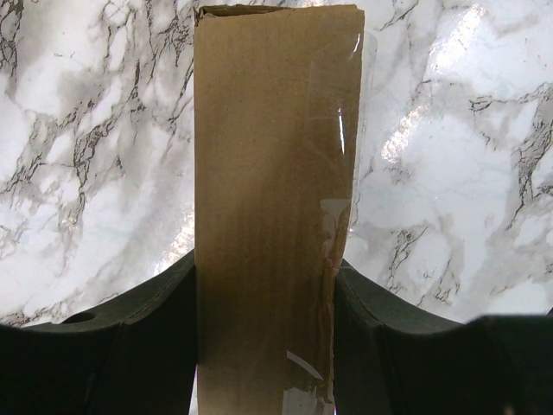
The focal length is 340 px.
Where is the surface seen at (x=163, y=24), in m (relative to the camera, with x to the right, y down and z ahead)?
(-0.064, -0.105, 0.188)

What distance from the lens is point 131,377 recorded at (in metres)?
0.066

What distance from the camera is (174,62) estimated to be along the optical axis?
0.191 meters

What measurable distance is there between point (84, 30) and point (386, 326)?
217 millimetres

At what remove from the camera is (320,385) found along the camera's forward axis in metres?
0.120

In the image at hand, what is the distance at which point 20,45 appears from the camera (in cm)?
18.8

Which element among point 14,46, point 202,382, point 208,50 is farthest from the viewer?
point 14,46

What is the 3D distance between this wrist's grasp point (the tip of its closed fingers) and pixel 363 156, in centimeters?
9.4

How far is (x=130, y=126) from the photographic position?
197mm

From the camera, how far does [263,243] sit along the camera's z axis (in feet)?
0.366

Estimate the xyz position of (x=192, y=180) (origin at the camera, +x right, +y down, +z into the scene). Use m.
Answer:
(-0.052, -0.019, 0.203)

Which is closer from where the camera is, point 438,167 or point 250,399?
point 250,399

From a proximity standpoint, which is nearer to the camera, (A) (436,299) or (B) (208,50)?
(B) (208,50)

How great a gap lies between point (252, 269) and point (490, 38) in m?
0.194

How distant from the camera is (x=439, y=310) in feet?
0.731

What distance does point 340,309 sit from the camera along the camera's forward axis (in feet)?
0.301

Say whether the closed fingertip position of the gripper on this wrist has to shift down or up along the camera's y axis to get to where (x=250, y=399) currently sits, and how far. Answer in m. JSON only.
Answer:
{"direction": "down", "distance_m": 0.050}

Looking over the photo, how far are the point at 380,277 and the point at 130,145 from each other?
0.175 m

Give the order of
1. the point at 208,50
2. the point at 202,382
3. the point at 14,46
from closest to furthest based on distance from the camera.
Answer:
1. the point at 208,50
2. the point at 202,382
3. the point at 14,46

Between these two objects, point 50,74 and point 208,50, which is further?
point 50,74

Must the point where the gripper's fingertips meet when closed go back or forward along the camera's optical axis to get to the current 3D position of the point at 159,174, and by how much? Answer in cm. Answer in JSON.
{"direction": "forward", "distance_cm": 5.3}

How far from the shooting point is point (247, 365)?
0.394 ft

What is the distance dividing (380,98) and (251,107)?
0.393ft

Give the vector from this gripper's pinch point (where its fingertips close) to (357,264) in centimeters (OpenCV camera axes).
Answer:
(5.6, 1.5, 6.7)

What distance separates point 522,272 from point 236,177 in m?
0.212

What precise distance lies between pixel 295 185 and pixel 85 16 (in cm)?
17.0

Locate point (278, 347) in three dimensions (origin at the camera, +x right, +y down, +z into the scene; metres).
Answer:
(0.000, 0.047, 0.118)
